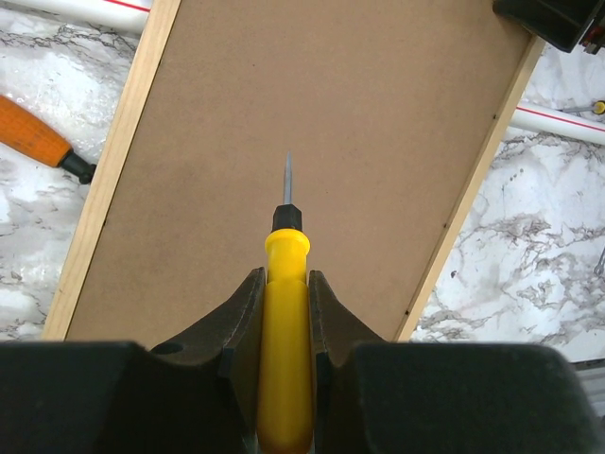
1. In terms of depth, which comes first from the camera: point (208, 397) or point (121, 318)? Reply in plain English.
Point (208, 397) is in front.
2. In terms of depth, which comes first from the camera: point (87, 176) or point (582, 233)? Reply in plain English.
Point (87, 176) is in front.
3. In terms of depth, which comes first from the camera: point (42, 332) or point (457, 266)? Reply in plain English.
Point (42, 332) is in front.
